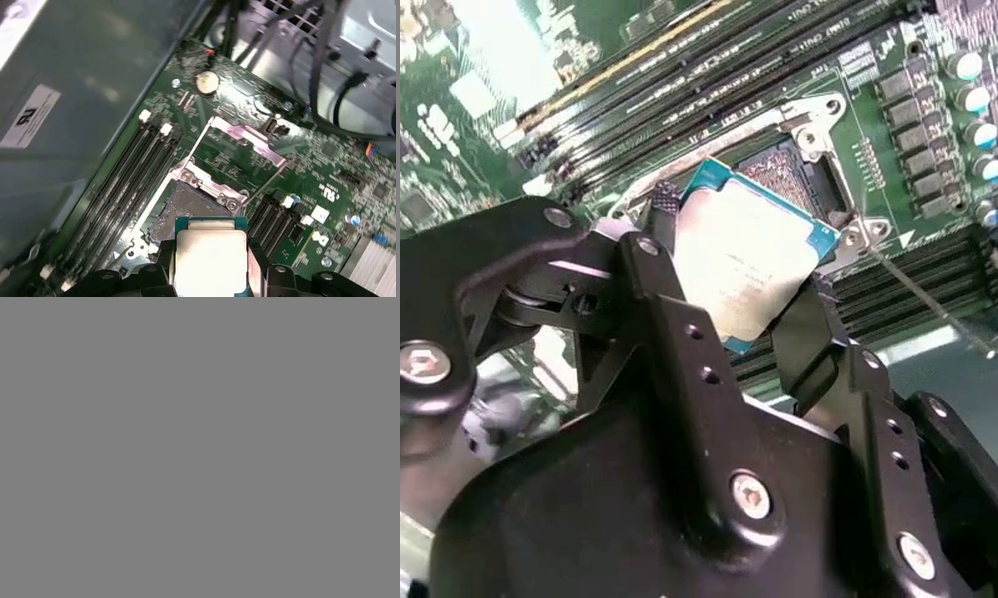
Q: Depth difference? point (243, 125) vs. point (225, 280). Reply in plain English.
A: Looks like 0.069 meters.
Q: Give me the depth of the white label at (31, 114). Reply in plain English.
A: Roughly 0.103 meters.
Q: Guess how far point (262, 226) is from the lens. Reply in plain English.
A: The camera is 0.209 meters from point (262, 226).
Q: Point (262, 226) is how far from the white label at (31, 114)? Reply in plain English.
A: The distance is about 0.183 meters.
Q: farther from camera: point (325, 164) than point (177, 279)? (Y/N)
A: Y.
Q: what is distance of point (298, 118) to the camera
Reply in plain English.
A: Maybe 0.217 meters.
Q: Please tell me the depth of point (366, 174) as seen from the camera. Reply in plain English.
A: Looks like 0.216 meters.
